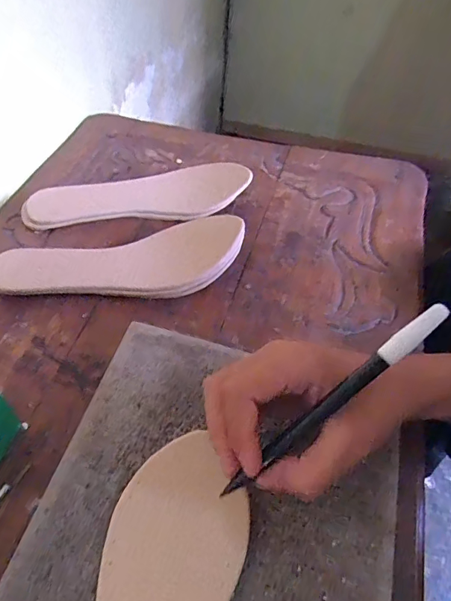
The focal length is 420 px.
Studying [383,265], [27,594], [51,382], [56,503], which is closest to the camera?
[27,594]

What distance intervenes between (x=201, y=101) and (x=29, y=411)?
1.019 meters

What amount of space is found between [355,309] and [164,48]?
702mm

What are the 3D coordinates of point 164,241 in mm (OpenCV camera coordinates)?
(-60, -56, 412)

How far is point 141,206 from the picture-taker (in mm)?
468

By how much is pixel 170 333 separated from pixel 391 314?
20.5 centimetres

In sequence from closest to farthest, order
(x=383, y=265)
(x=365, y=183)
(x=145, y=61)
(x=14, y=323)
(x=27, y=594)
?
1. (x=27, y=594)
2. (x=14, y=323)
3. (x=383, y=265)
4. (x=365, y=183)
5. (x=145, y=61)

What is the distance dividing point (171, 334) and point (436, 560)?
0.592m

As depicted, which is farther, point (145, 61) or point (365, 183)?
point (145, 61)

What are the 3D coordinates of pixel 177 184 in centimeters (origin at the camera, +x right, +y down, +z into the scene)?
(-5.4, -12.9, 48.4)

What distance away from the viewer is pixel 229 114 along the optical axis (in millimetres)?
1361

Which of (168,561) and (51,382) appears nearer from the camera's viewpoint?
(168,561)

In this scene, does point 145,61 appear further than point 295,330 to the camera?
Yes

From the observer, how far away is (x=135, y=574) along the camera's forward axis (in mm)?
228

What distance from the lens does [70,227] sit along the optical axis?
44.7 centimetres

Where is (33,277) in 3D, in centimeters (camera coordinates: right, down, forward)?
(-16.9, -1.9, 36.7)

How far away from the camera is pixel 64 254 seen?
39.1 centimetres

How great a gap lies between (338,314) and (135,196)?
10.07 inches

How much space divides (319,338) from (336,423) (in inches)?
6.44

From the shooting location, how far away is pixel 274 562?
24.2 centimetres

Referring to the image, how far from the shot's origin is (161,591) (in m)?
0.223

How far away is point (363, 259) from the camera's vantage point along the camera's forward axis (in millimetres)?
444

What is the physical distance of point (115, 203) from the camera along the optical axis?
46.8cm
